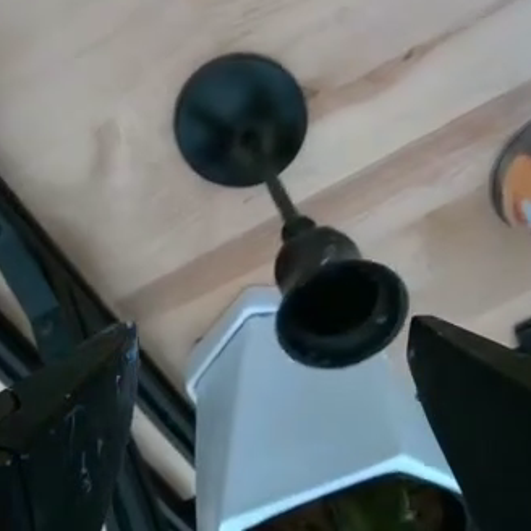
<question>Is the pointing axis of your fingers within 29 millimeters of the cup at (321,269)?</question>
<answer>Yep</answer>
